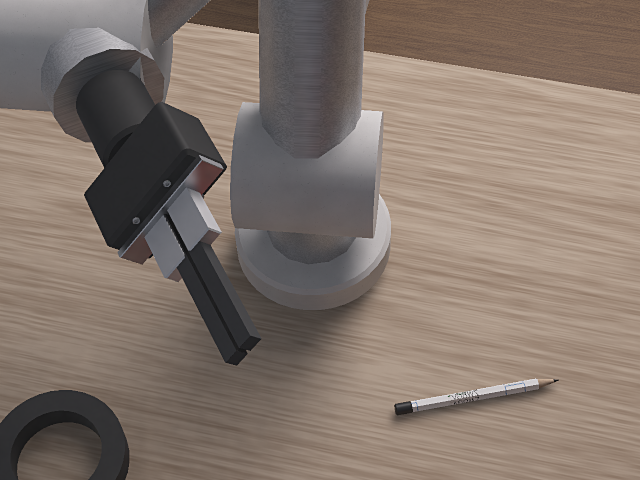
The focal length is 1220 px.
what depth is the pencil at (471, 395) at -> About 104.9 centimetres.
From the camera's point of view, is the point at (377, 195) more than 67 centimetres away? -> yes
I'd like the distance from the camera to the point at (204, 214). -> Close to 77.7 centimetres.
Measure the pencil at (471, 395) to the point at (306, 215), straight line. -> ~21.2 centimetres
What distance is the point at (306, 215) from the camera at? -> 101.0 centimetres, roughly.
Check: the point at (253, 97) nearer than 80 centimetres to camera? -> no
Between the point at (417, 0) and the point at (172, 294), which is further from where the shot was taken? -> The point at (417, 0) lies farther out.
Quick sanity check: the point at (2, 76) more than 40 centimetres out from the camera? -> yes
